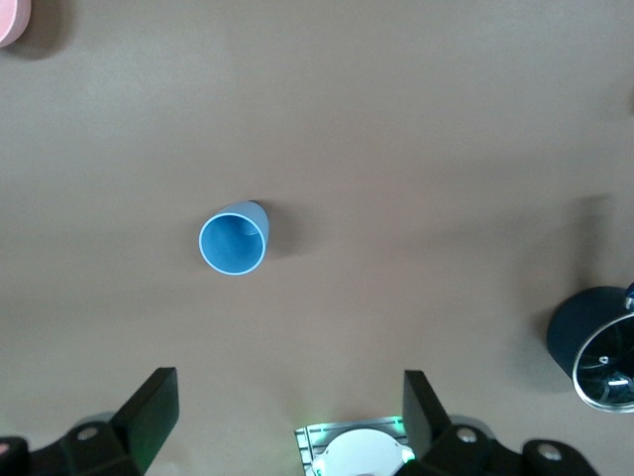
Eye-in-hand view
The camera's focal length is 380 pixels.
> What is the up/down distance the TCP must travel in the tool frame to align with the cup seen at <234, 237>, in cm? Tell me briefly.
2.0cm up.
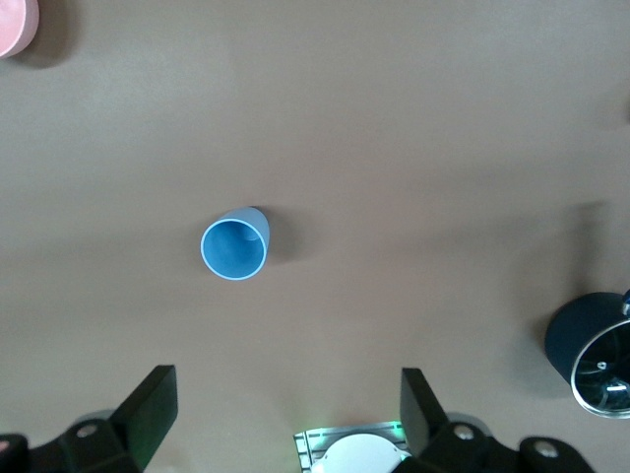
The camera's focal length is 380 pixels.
> What is the up/down distance the TCP must travel in the tool frame to align with the cup seen at <234, 243>, in cm? Tell me briefly.
1.0cm up.
